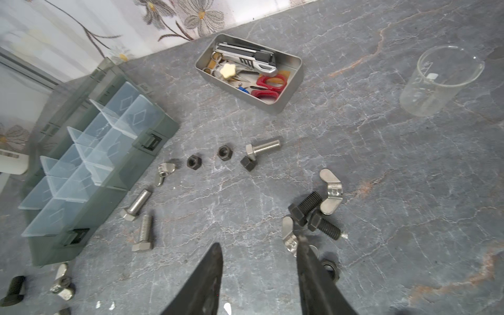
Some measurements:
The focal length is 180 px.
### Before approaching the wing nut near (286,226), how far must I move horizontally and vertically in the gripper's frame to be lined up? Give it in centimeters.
The gripper should go 3.7 cm right and 9.1 cm down.

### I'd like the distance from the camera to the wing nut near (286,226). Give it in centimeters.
Maybe 22.2 cm.

